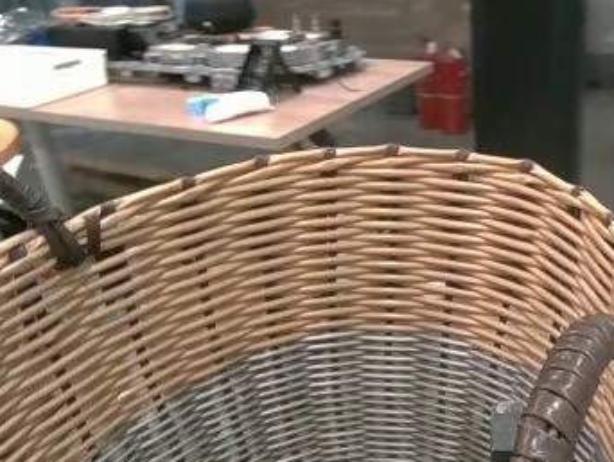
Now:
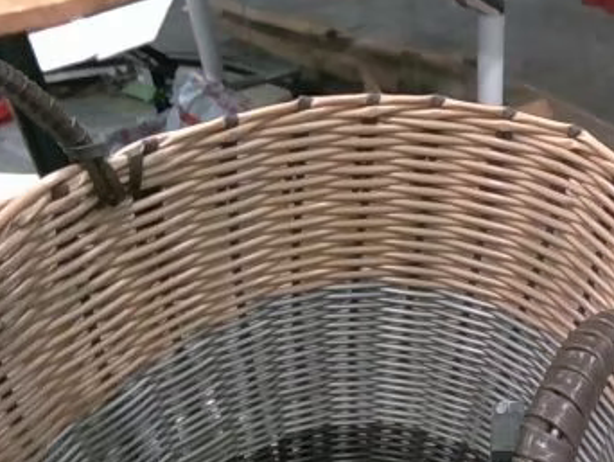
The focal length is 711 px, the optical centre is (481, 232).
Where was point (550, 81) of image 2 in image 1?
hidden
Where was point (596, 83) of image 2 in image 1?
hidden
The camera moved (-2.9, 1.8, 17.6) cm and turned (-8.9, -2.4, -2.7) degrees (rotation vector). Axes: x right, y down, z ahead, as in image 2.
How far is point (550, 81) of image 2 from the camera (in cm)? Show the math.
Same point in image 1: hidden, so can't triangulate
Depth ~ 207.7 cm
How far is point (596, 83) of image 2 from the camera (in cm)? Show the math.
Same point in image 1: hidden, so can't triangulate
Depth ~ 200.7 cm
